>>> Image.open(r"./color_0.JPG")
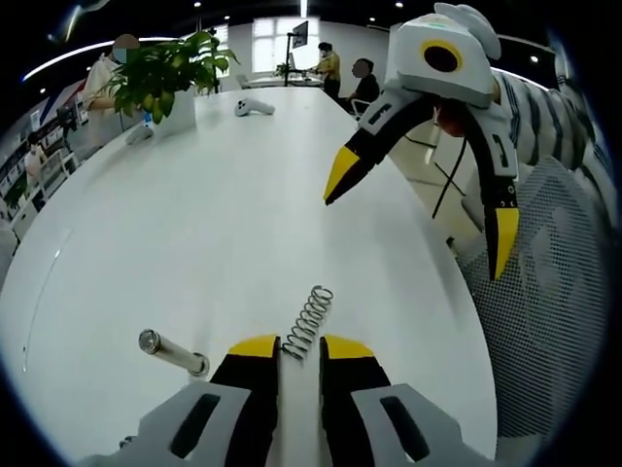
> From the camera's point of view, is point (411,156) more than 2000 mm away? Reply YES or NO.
YES.
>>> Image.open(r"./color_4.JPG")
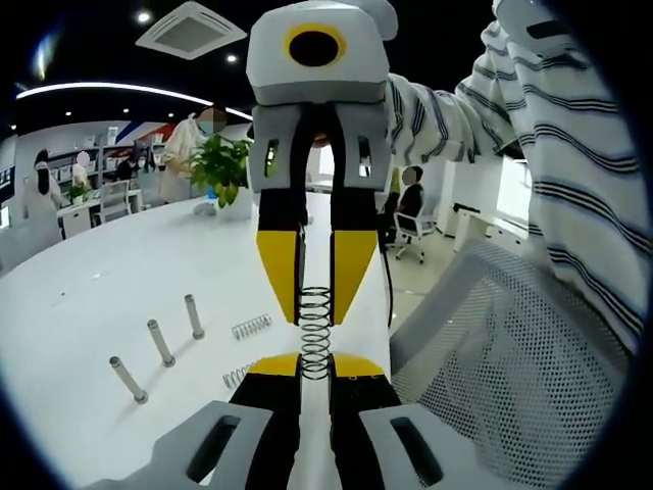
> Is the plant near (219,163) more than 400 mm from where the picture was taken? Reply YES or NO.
YES.
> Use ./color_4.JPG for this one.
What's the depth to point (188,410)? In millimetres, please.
Roughly 129 mm.
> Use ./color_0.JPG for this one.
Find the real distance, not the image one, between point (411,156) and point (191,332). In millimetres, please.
Roughly 3058 mm.
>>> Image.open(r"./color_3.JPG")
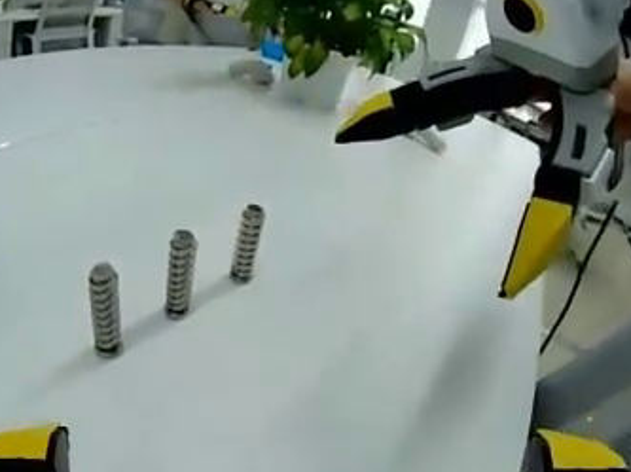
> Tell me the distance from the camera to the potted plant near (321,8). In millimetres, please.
Roughly 664 mm.
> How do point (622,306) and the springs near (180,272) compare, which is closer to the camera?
The springs near (180,272).
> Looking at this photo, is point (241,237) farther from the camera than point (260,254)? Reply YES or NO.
NO.
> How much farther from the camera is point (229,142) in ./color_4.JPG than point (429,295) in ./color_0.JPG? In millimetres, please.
518 mm.
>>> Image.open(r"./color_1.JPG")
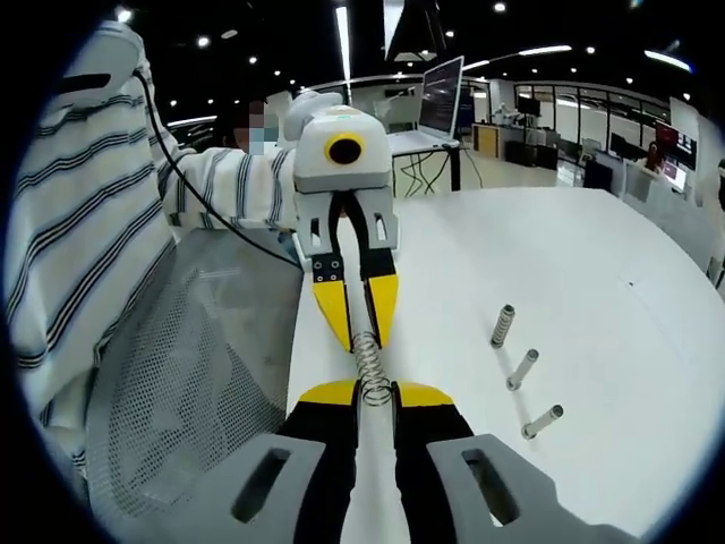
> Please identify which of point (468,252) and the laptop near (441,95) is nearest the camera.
Point (468,252).
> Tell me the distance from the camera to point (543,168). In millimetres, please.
Roughly 3530 mm.
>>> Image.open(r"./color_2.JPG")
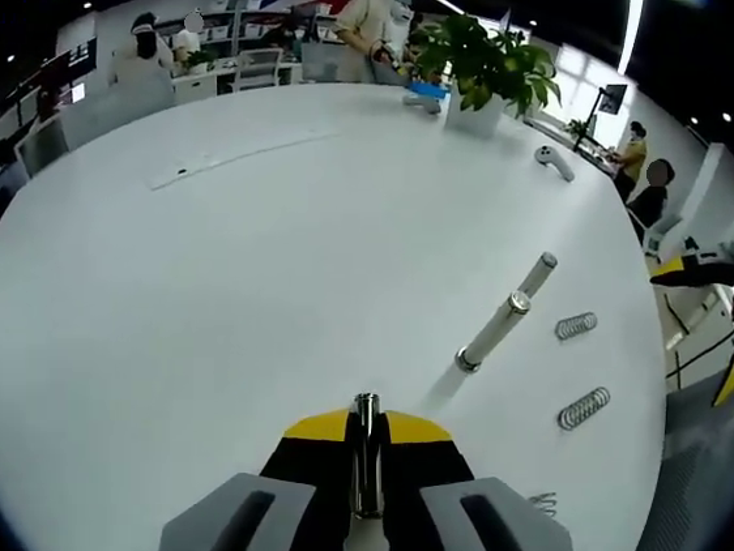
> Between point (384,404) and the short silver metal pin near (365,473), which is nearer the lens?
The short silver metal pin near (365,473).
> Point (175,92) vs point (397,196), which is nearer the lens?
Point (397,196).
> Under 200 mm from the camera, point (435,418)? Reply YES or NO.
YES.
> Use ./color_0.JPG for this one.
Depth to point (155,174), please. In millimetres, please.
Roughly 281 mm.
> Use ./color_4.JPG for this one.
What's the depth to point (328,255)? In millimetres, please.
Roughly 521 mm.
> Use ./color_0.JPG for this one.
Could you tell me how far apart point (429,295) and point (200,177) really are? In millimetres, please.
Roughly 316 mm.
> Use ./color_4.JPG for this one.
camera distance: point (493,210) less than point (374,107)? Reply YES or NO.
NO.
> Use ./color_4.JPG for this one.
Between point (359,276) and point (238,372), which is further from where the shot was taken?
Point (238,372).
